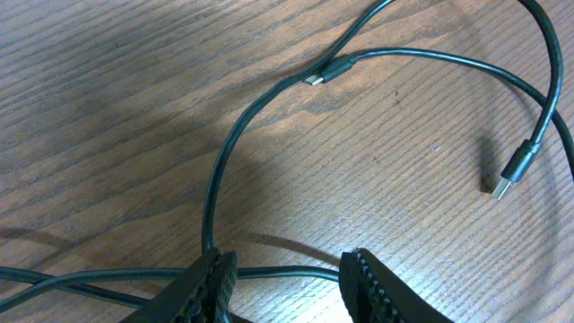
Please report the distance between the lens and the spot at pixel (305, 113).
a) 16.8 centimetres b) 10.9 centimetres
a) 16.8 centimetres
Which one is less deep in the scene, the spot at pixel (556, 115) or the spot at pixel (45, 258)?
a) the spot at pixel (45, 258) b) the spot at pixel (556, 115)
a) the spot at pixel (45, 258)
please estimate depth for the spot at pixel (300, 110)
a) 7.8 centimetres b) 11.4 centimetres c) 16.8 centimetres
c) 16.8 centimetres
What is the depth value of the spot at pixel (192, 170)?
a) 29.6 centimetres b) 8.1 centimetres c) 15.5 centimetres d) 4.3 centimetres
c) 15.5 centimetres
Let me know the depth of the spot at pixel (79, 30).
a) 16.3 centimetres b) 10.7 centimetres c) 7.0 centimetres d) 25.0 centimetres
a) 16.3 centimetres
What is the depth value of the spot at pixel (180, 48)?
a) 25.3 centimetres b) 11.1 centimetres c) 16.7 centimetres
c) 16.7 centimetres
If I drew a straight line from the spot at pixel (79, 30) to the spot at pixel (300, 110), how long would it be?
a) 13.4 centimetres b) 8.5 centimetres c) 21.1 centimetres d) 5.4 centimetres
a) 13.4 centimetres
